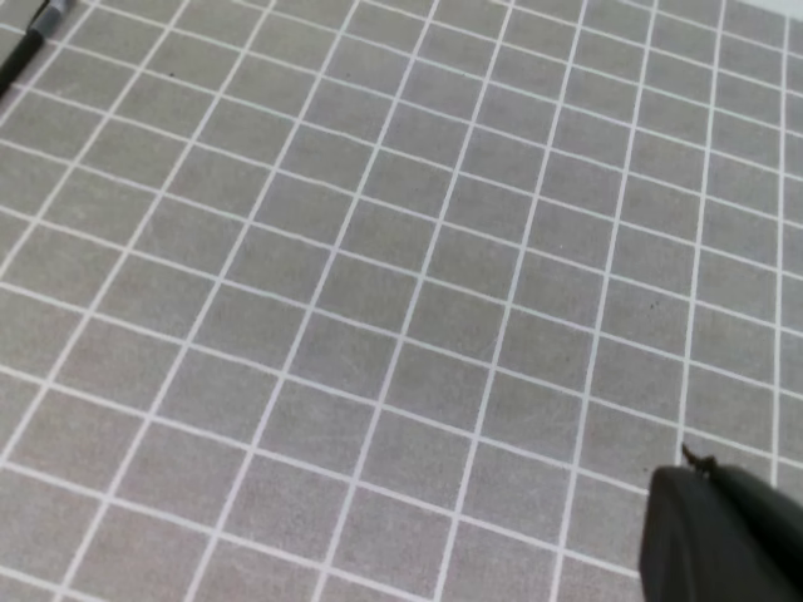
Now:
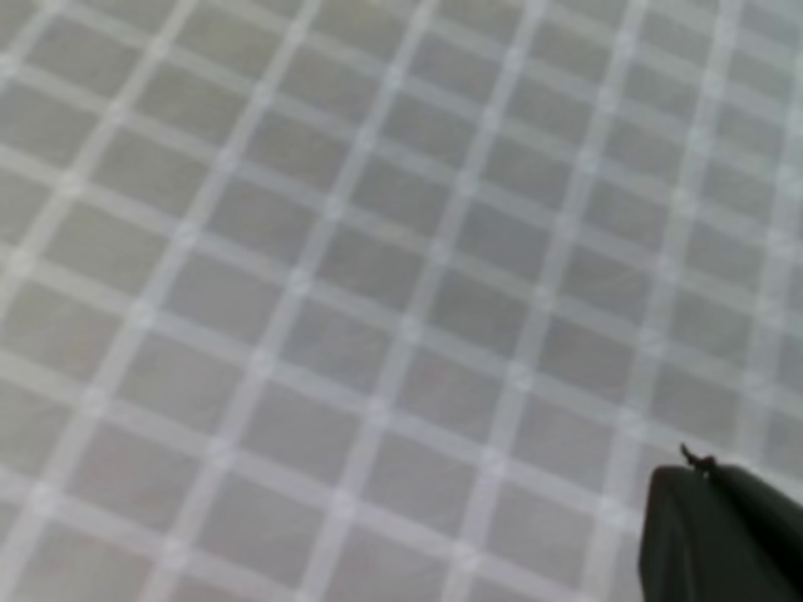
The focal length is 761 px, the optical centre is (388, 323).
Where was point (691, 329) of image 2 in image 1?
[600, 458]
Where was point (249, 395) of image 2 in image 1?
[198, 571]
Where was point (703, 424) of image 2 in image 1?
[621, 547]
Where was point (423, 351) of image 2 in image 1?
[358, 508]
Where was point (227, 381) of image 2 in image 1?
[177, 560]
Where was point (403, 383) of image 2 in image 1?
[342, 540]
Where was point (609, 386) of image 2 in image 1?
[531, 521]
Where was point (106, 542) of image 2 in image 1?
out of view
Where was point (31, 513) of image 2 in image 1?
out of view
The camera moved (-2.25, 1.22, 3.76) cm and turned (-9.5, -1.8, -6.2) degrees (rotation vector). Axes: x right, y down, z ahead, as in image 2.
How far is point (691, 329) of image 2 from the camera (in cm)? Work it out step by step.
Same point in image 1: (600, 458)
Lens distortion: small
Without the rotation = (600, 458) rotated by (9.5, 1.8, 6.2) degrees = (613, 354)
Parallax in x = 613 − 691 = -78 px
Pixels from centre = 613 − 388 = 225 px
Depth = (focal length × move right − pixels from centre × move ahead) / parallax = (761 × (-2.25) − 225 × 3.76) / (-78) = (-1712.25 − 846) / (-78) = -2558.25 / (-78) = 32.8 cm
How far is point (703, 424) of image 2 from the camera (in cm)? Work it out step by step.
Same point in image 1: (621, 547)
Lens distortion: small
Without the rotation = (621, 547) rotated by (9.5, 1.8, 6.2) degrees = (620, 441)
Parallax in x = 620 − 703 = -83 px
Pixels from centre = 620 − 388 = 232 px
Depth = (focal length × move right − pixels from centre × move ahead) / parallax = (761 × (-2.25) − 232 × 3.76) / (-83) = (-1712.25 − 872.32) / (-83) = -2584.57 / (-83) = 31.1 cm
